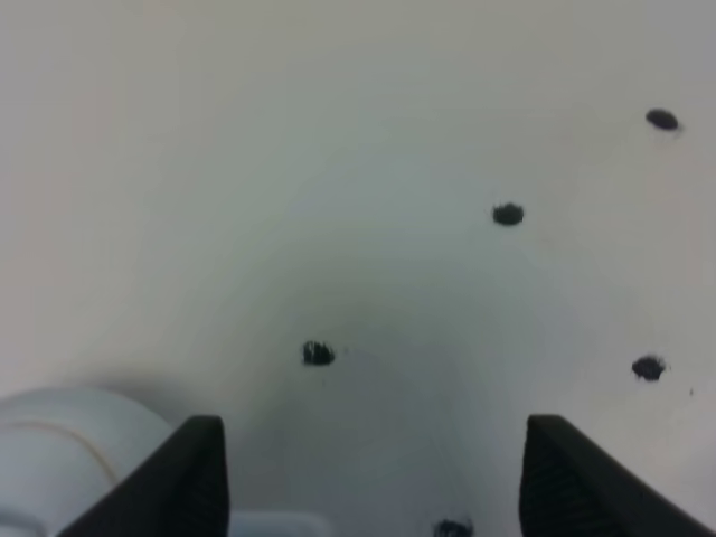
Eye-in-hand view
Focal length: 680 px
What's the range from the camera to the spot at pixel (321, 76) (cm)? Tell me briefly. Approximately 27.3 cm.
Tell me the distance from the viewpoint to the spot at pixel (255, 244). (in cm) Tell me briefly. Maybe 24.7 cm.
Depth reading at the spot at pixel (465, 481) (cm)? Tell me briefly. 21.7 cm or so.
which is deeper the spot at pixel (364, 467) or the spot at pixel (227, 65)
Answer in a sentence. The spot at pixel (227, 65) is further away.
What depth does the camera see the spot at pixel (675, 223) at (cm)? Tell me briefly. 25.0 cm or so.
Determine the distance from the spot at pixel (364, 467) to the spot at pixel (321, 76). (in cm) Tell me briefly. ~15.1 cm
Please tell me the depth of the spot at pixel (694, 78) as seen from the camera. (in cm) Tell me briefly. 27.3 cm or so.
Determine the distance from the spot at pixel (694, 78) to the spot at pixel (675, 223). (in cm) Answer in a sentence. The distance is about 6.5 cm.
